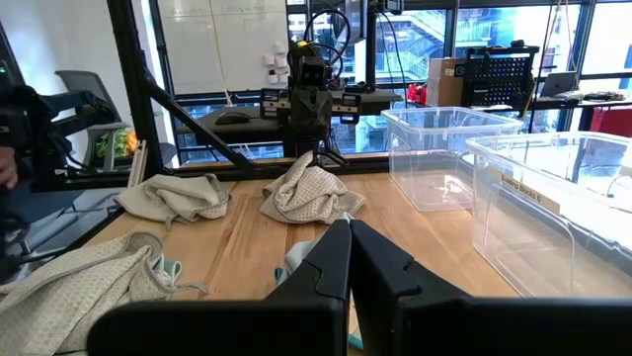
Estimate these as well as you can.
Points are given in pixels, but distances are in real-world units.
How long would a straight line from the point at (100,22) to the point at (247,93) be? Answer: Approx. 1.26 m
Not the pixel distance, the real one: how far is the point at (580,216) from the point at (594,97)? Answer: Approx. 3.15 m
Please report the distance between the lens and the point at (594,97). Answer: Approx. 2.57 m
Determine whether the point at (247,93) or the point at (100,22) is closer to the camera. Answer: The point at (100,22)
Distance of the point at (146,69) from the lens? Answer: Approx. 0.66 m
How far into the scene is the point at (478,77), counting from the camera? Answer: Approx. 2.22 m
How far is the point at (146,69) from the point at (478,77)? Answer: Approx. 2.19 m
